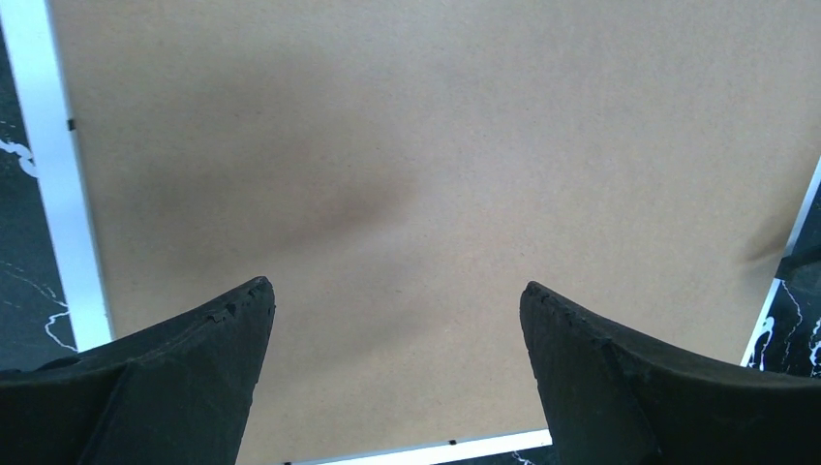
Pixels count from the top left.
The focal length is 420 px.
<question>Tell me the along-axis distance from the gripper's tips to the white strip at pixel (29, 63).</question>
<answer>73 mm</answer>
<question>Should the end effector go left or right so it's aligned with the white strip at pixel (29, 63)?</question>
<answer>left</answer>
